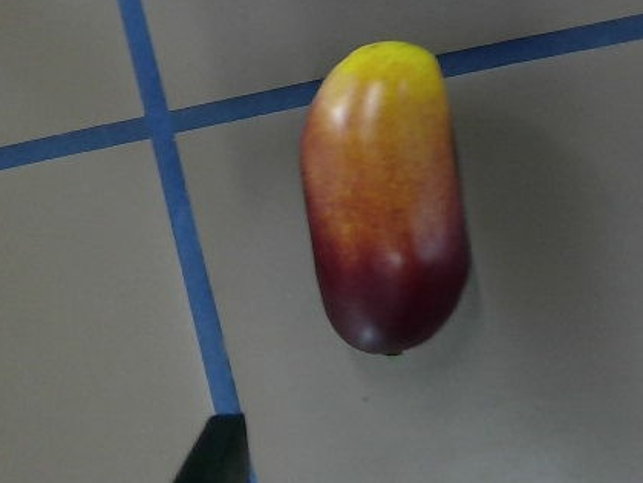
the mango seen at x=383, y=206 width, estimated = 58 millimetres
